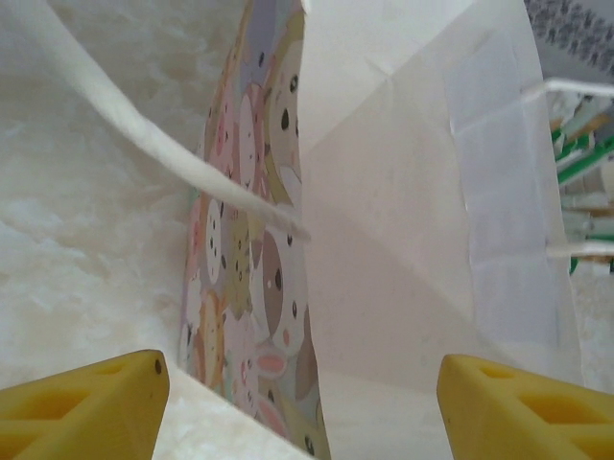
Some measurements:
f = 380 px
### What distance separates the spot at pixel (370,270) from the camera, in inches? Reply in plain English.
From the lens, the spot at pixel (370,270) is about 11.0 inches away.

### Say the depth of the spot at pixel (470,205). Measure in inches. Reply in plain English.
The spot at pixel (470,205) sits 7.9 inches from the camera.

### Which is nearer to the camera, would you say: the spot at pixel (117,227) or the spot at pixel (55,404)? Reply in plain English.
Comparing how far the spot at pixel (117,227) and the spot at pixel (55,404) are from the camera, the nearer is the spot at pixel (55,404).

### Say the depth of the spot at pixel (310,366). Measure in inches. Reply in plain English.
From the viewpoint of this photo, the spot at pixel (310,366) is 4.0 inches away.

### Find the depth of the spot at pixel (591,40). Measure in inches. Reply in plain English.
From where the picture was taken, the spot at pixel (591,40) is about 25.3 inches away.

